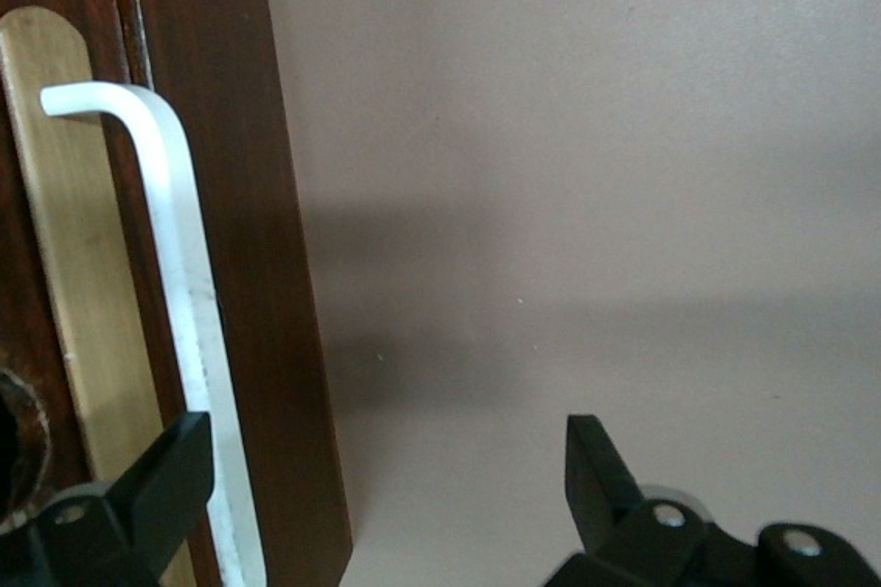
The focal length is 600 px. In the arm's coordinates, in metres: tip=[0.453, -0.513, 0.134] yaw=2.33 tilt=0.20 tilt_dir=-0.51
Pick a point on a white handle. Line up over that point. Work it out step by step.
White handle: pixel (181, 309)
Spot straight below the gripper: (461, 303)
Offset right in the image ~ -0.053 m
Offset up in the image ~ 0.040 m
Image right, in the arm's axes = (cos(yaw), sin(yaw)) = (cos(2.33), sin(2.33)) = (-0.688, 0.725)
Image up, in the arm's axes = (-sin(yaw), cos(yaw)) = (-0.725, -0.688)
Move = offset right * image right + offset up * image up = -0.053 * (-0.688, 0.725) + 0.040 * (-0.725, -0.688) = (0.007, -0.066) m
New position = tip + move = (0.453, -0.513) + (0.007, -0.066) = (0.460, -0.579) m
Distance to move = sqrt(0.007**2 + (-0.066)**2) = 0.066 m
Already lined up (within 0.02 m)? 0.066 >= 0.02, so no
